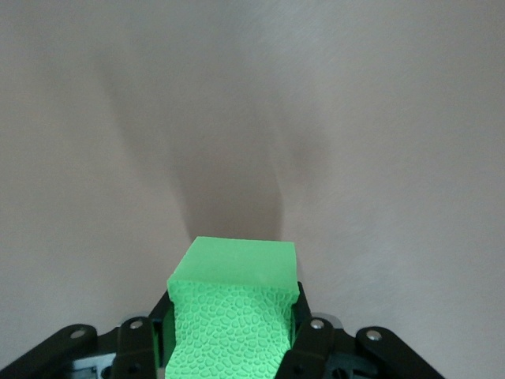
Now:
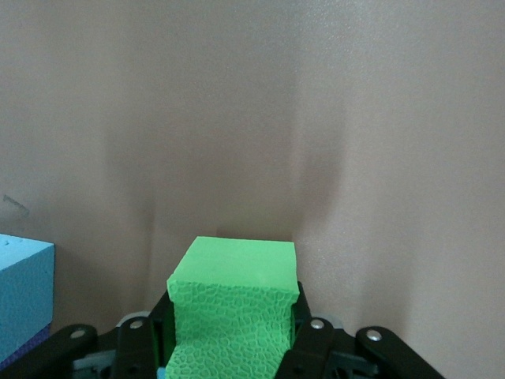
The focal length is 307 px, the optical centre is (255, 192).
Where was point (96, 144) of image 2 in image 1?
hidden
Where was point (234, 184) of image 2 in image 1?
hidden
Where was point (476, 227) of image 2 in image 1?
hidden
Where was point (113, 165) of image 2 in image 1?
hidden
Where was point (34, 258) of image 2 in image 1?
out of view
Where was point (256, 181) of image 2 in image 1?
hidden
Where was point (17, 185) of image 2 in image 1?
out of view
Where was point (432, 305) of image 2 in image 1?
out of view
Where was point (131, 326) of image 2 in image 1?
on the gripper
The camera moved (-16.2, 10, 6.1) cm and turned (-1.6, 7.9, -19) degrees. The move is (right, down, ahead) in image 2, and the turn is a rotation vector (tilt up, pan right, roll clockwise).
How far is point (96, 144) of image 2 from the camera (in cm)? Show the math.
Match in image 1: hidden, so can't triangulate
Depth: about 19.3 cm
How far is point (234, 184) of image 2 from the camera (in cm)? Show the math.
Match in image 1: hidden, so can't triangulate
Depth: about 19.1 cm
